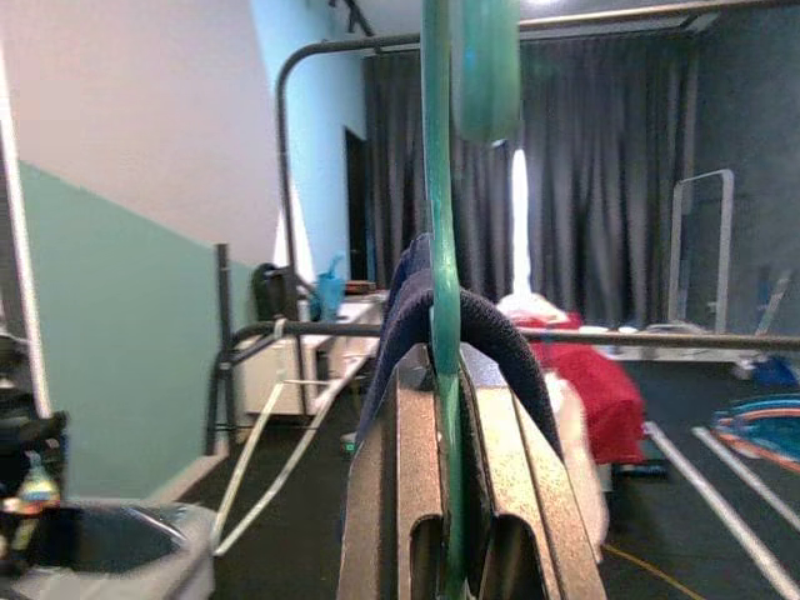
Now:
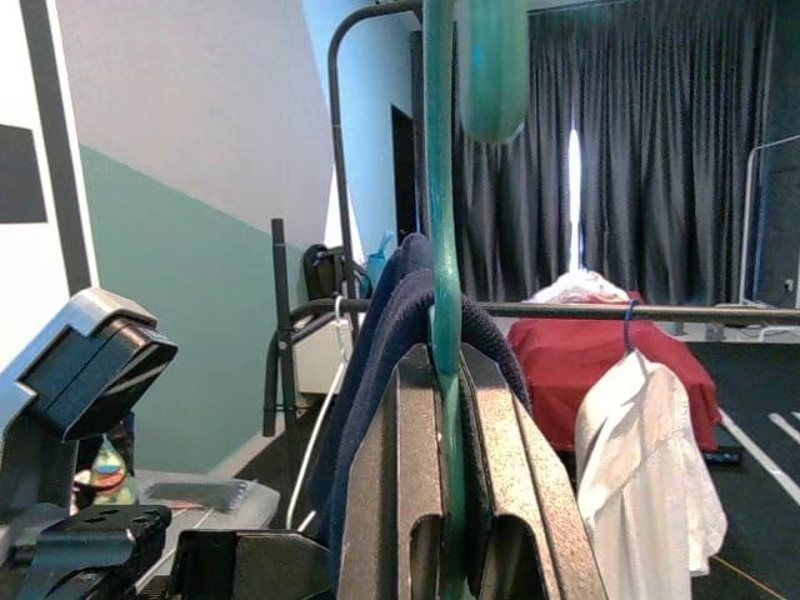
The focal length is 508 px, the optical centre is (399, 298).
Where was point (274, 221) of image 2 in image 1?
[218, 246]
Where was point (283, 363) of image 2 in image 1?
[225, 383]
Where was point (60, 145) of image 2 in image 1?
out of view
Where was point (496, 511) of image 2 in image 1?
on the gripper
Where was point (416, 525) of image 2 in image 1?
on the gripper
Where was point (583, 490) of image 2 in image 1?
hidden
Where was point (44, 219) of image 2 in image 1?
out of view
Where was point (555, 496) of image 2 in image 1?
on the gripper
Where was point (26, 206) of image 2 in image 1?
out of view
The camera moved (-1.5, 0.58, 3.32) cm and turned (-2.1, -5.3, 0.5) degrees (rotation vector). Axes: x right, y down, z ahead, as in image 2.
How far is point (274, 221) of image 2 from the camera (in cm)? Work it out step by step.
Match in image 1: (218, 246)
Lens distortion: small
With the camera's turn undone = (218, 246) rotated by (2.1, 5.3, -0.5) degrees = (268, 230)
Disparity in y = 230 - 221 = 9 px, too small to triangulate
Depth ≈ 73.4 cm
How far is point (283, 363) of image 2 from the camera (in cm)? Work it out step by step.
Match in image 1: (225, 383)
Lens distortion: small
With the camera's turn undone = (225, 383) rotated by (2.1, 5.3, -0.5) degrees = (277, 363)
Disparity in x = 277 - 283 = -6 px, too small to triangulate
Depth ≈ 75.2 cm
